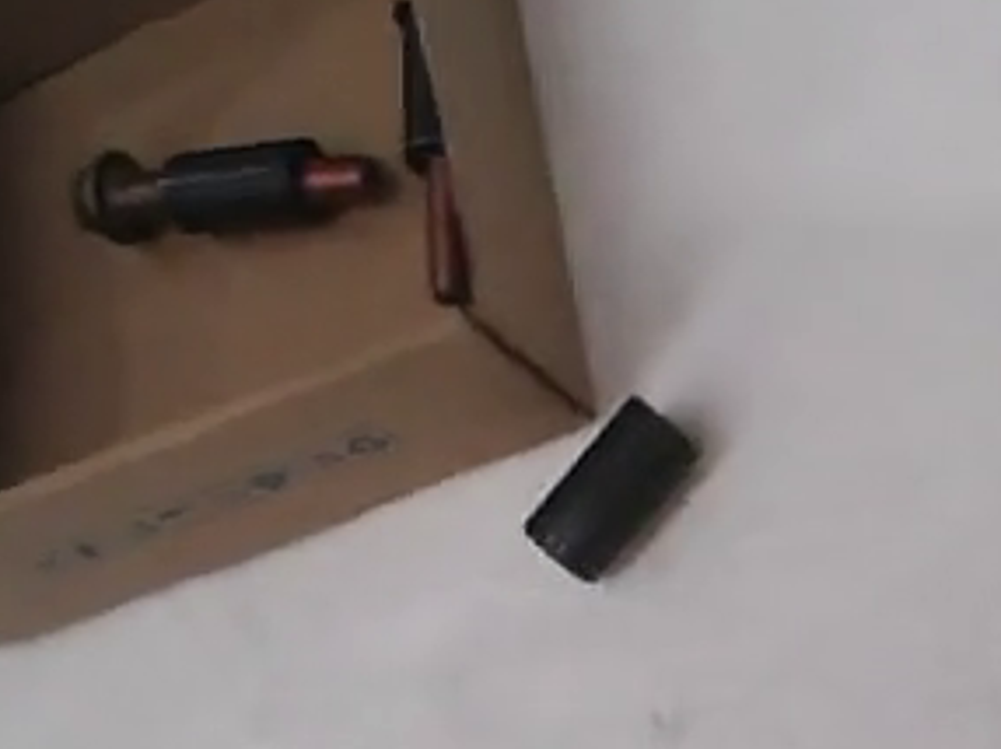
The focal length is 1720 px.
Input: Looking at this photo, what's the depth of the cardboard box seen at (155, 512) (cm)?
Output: 32.8 centimetres.
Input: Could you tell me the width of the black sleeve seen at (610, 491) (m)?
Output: 0.018 metres.
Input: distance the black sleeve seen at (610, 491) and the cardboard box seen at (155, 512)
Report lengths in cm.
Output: 8.9 centimetres.
